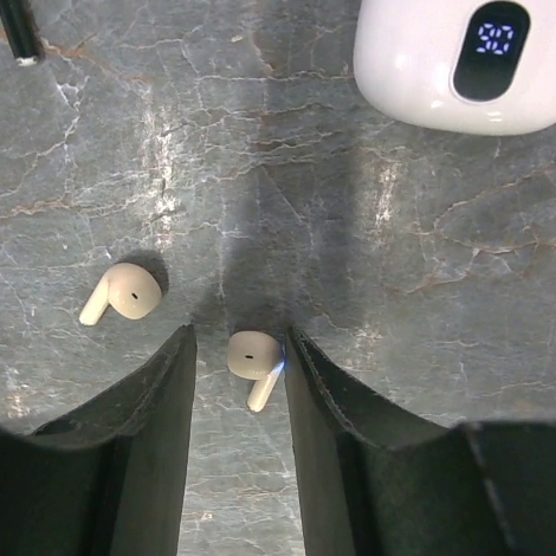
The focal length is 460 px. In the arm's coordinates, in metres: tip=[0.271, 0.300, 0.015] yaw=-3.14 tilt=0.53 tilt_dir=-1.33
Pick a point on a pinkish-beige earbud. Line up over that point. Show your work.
Pinkish-beige earbud: pixel (253, 362)
Going straight down, the gripper lands at: (240, 337)
Offset right in the image ≈ 0.005 m
Offset up in the image ≈ -0.007 m
Image right, in the arm's axes = (cos(yaw), sin(yaw)) = (cos(-3.14), sin(-3.14)) = (-1.000, -0.002)
Image up, in the arm's axes = (-sin(yaw), cos(yaw)) = (0.002, -1.000)
Move = offset right * image right + offset up * image up = 0.005 * (-1.000, -0.002) + (-0.007) * (0.002, -1.000) = (-0.005, 0.007) m
Target = tip + move = (0.271, 0.300) + (-0.005, 0.007) = (0.266, 0.307) m
Distance to move = sqrt((-0.005)^2 + 0.007^2) = 0.009 m
Lined up before moving (within 0.02 m)? 0.009 < 0.02, so yes
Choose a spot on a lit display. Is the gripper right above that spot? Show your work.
Lit display: pixel (479, 53)
Going straight down, the gripper lands at: (240, 337)
Offset right in the image ≈ 0.054 m
Offset up in the image ≈ 0.081 m
Image right, in the arm's axes = (cos(yaw), sin(yaw)) = (cos(-3.14), sin(-3.14)) = (-1.000, -0.002)
Image up, in the arm's axes = (-sin(yaw), cos(yaw)) = (0.002, -1.000)
Move = offset right * image right + offset up * image up = 0.054 * (-1.000, -0.002) + 0.081 * (0.002, -1.000) = (-0.054, -0.081) m
Target = tip + move = (0.271, 0.300) + (-0.054, -0.081) = (0.217, 0.219) m
Distance to move = sqrt((-0.054)^2 + (-0.081)^2) = 0.097 m
Lined up (within 0.02 m)? 0.097 >= 0.02, so no
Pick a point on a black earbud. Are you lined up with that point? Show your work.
Black earbud: pixel (12, 19)
Going straight down, the gripper lands at: (240, 337)
Offset right in the image ≈ -0.059 m
Offset up in the image ≈ 0.092 m
Image right, in the arm's axes = (cos(yaw), sin(yaw)) = (cos(-3.14), sin(-3.14)) = (-1.000, -0.002)
Image up, in the arm's axes = (-sin(yaw), cos(yaw)) = (0.002, -1.000)
Move = offset right * image right + offset up * image up = -0.059 * (-1.000, -0.002) + 0.092 * (0.002, -1.000) = (0.059, -0.092) m
Target = tip + move = (0.271, 0.300) + (0.059, -0.092) = (0.330, 0.208) m
Distance to move = sqrt(0.059^2 + (-0.092)^2) = 0.109 m
Lined up (within 0.02 m)? 0.109 >= 0.02, so no
